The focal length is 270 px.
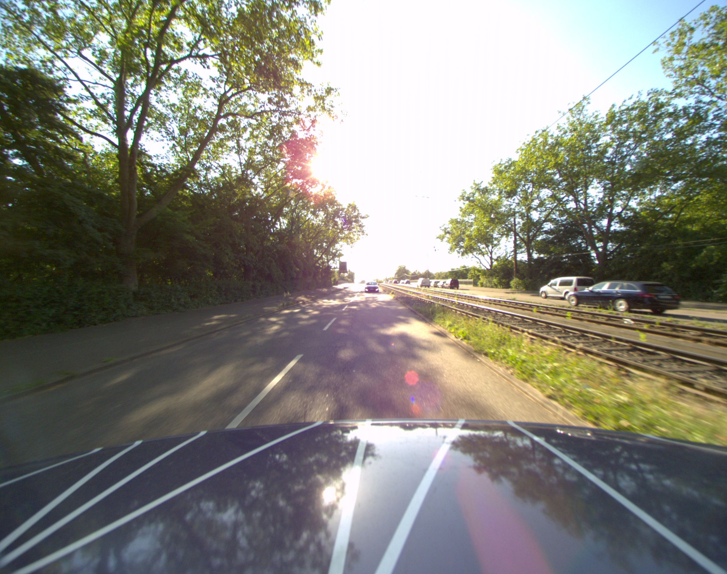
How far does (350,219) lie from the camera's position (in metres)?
34.4

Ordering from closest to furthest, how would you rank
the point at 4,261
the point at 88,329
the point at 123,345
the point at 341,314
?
the point at 123,345, the point at 4,261, the point at 88,329, the point at 341,314

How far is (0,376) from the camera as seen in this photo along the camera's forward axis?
16.9ft

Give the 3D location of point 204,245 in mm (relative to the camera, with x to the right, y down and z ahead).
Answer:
(-8743, -2294, 15304)

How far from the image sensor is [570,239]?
27230 mm

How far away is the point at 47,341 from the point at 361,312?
10.8m

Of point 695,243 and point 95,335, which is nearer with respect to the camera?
point 95,335

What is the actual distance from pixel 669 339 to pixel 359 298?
20.1 m

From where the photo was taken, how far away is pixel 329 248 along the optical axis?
51513 mm

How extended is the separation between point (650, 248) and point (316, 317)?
84.5ft

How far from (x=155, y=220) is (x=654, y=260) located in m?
34.3

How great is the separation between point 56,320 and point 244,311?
7.18 metres

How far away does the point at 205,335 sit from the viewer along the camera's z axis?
8921mm

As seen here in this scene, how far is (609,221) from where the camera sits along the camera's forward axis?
23971 millimetres

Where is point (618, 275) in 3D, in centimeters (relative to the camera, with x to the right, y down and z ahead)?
(2134, -97, 2252)

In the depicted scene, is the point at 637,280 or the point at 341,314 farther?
the point at 637,280

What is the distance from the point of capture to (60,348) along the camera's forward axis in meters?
7.13

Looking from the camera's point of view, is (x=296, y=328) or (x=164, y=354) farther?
(x=296, y=328)

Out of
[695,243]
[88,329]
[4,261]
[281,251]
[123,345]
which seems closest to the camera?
[123,345]

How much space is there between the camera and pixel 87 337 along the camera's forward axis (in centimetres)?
836

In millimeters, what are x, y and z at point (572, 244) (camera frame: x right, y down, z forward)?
(21649, -4429, 27913)

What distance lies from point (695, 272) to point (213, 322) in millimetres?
28604

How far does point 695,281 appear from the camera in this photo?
1761 centimetres
